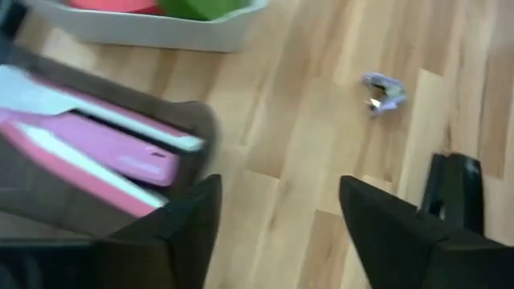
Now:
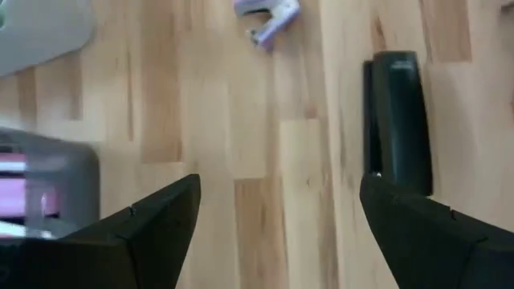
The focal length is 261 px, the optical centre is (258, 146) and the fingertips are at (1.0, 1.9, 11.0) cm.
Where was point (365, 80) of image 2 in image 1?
[431, 167]
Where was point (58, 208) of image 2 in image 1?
[173, 183]
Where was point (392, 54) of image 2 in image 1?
[467, 158]
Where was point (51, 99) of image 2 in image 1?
[185, 82]
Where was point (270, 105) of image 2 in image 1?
[361, 158]
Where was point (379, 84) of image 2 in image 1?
[451, 176]
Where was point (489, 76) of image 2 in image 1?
[512, 196]
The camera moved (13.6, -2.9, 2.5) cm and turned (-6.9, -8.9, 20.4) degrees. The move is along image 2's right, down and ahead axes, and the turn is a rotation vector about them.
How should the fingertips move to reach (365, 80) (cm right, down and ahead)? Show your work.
Same point in image 1: (431, 167)
Lens distortion: small
Corrected for the turn = (431, 167) rotated by (6.9, 8.9, -20.4) degrees = (489, 59)
Parallax in x = 489 - 365 = 124 px
Pixels from centre = 489 - 258 = 231 px
Depth = (focal length × move right - pixels from centre × move ahead) / parallax = (261 × 13.6 - 231 × 2.5) / 124 = (3549.6 - 577.5) / 124 = 2972.1 / 124 = 24.0 cm
Right of the camera = (x - centre x) × depth / focal length = (365 - 258) × 24.0 / 261 = 9.8 cm
Down from the camera = (y - centre y) × depth / focal length = (80 - 146) × 24.0 / 261 = -6.1 cm
From the fingertips = (right, down, depth) - fingertips = (9.8, -6.1, 24.0) - (1.0, 1.9, 11.0) = (8.8, -8.0, 13.0) cm
Between the fingers? no
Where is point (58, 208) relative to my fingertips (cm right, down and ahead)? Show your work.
Same point in image 1: (173, 183)
Lens distortion: small
Corrected for the turn = (173, 183) rotated by (6.9, 8.9, -20.4) degrees = (228, 170)
Parallax in x = 228 - 58 = 170 px
Pixels from centre = 228 - 258 = -30 px
Depth = (focal length × move right - pixels from centre × move ahead) / parallax = (261 × 13.6 - (-30) × 2.5) / 170 = (3549.6 - (-75)) / 170 = 3624.6 / 170 = 21.3 cm
Right of the camera ≈ -16.6 cm
Down from the camera ≈ 5.1 cm
From the fingertips = (right, down, depth) - fingertips = (-16.6, 5.1, 21.3) - (1.0, 1.9, 11.0) = (-17.6, 3.2, 10.3) cm
Between the fingers? no
